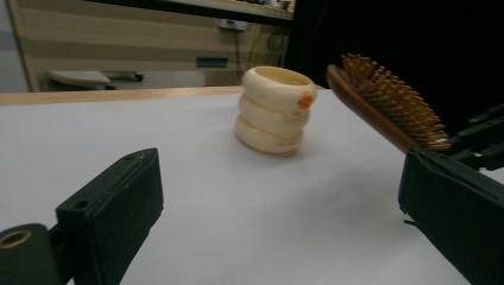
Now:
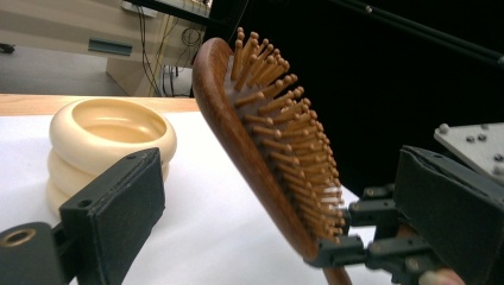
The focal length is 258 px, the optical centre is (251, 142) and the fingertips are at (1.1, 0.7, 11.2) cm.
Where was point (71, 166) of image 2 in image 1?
[257, 104]
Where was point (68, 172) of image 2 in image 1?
[254, 109]
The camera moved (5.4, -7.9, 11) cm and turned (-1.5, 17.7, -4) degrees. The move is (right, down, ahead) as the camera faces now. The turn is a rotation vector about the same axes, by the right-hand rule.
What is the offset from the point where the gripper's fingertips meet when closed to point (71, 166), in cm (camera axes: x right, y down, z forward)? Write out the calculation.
Match in image 1: (257, 104)
Lens distortion: small
Corrected for the turn = (257, 104) rotated by (1.5, -17.7, 4) degrees = (178, 93)
Shift in x = 178 − 71 = 107 px
Pixels from centre = 178 − 251 = -73 px
Depth = (focal length × move right − pixels from centre × move ahead) ÷ shift = (258 × 5.4 − (-73) × 11) ÷ 107 = (1393.2 − (-803)) ÷ 107 = 2196.2 ÷ 107 = 20.5 cm
Right of the camera = (x − centre x) × depth ÷ focal length = (71 − 251) × 20.5 ÷ 258 = -14.3 cm
Down from the camera = (y − centre y) × depth ÷ focal length = (166 − 142) × 20.5 ÷ 258 = 1.9 cm
From the fingertips = (right, down, depth) − fingertips = (-14.3, 1.9, 20.5) − (1.1, 0.7, 11.2) = (-15.4, 1.2, 9.3) cm
Between the fingers? no
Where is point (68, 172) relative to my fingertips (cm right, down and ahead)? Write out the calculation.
Match in image 1: (254, 109)
Lens distortion: small
Corrected for the turn = (254, 109) rotated by (1.5, -17.7, 4) degrees = (175, 98)
Shift in x = 175 − 68 = 107 px
Pixels from centre = 175 − 251 = -76 px
Depth = (focal length × move right − pixels from centre × move ahead) ÷ shift = (258 × 5.4 − (-76) × 11) ÷ 107 = (1393.2 − (-836)) ÷ 107 = 2229.2 ÷ 107 = 20.8 cm
Right of the camera ≈ -14.9 cm
Down from the camera ≈ 2.5 cm
From the fingertips = (right, down, depth) − fingertips = (-14.9, 2.5, 20.8) − (1.1, 0.7, 11.2) = (-16.0, 1.8, 9.6) cm
Between the fingers? no
